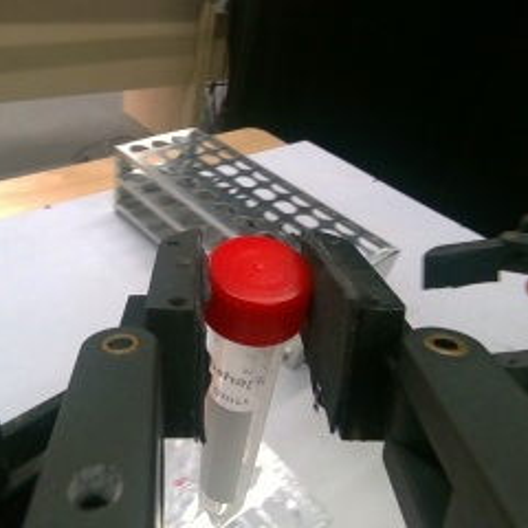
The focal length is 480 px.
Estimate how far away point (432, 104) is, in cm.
114.0
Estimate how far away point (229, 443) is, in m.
0.130
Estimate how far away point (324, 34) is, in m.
1.348
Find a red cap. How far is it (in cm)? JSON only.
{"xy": [258, 269], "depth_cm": 10.4}
